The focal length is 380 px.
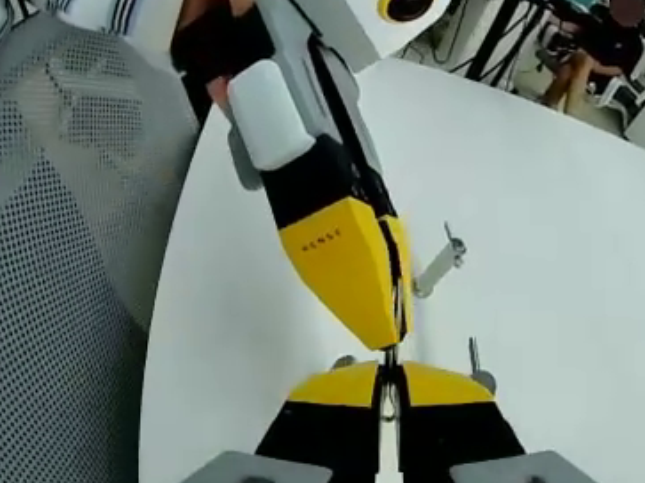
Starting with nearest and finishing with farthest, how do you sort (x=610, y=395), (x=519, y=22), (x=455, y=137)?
(x=610, y=395) → (x=455, y=137) → (x=519, y=22)

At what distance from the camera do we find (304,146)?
112mm

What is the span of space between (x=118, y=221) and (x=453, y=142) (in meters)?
0.366

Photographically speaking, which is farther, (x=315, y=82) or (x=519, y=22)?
(x=519, y=22)

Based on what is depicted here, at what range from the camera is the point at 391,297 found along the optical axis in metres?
0.118

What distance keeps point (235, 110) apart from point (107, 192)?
0.174 meters

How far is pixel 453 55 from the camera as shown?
6.282 ft

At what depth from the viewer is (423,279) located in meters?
0.276

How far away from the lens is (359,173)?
0.482 feet

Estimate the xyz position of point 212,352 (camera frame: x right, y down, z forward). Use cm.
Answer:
(-7.1, 7.2, 22.8)

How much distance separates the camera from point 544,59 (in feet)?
5.856

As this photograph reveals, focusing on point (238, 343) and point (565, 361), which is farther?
point (565, 361)

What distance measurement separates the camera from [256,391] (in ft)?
0.724

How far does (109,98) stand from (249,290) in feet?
0.558

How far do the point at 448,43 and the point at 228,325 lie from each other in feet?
7.444

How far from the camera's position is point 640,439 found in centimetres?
23.3

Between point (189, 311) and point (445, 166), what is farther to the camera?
point (445, 166)

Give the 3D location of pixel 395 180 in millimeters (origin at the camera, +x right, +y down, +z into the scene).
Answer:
(70, -59, 356)

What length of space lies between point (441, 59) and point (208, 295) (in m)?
2.258

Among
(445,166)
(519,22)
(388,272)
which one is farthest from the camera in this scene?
(519,22)

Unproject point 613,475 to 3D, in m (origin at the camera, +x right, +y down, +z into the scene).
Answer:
(0.245, 0.224, 0.211)

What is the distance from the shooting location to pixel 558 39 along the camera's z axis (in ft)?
5.553

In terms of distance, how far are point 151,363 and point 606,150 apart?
0.767 m
